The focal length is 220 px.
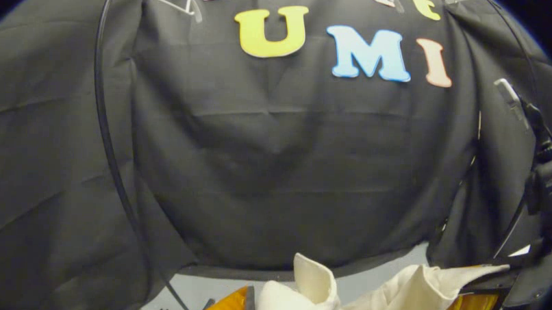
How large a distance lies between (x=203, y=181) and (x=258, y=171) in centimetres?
18.2

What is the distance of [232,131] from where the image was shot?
62.0 cm

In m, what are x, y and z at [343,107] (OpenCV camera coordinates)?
(0.196, -0.157, 0.602)

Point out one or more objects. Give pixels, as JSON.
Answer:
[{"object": "thin black cable", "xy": [110, 155]}]

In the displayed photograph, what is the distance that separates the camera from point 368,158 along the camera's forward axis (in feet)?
2.095

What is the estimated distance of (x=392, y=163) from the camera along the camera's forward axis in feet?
2.111

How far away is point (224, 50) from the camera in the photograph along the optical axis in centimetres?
57.6

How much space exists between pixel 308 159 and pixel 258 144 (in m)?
0.155

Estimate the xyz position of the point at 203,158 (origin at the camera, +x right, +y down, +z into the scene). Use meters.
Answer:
(-0.220, 0.009, 0.644)

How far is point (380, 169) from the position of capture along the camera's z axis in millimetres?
649

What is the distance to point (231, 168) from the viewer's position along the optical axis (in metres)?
0.651

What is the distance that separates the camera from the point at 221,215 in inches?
27.38

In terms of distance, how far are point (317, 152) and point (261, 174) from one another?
18.3cm

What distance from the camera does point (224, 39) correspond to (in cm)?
56.9

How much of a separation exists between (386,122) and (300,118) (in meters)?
0.270
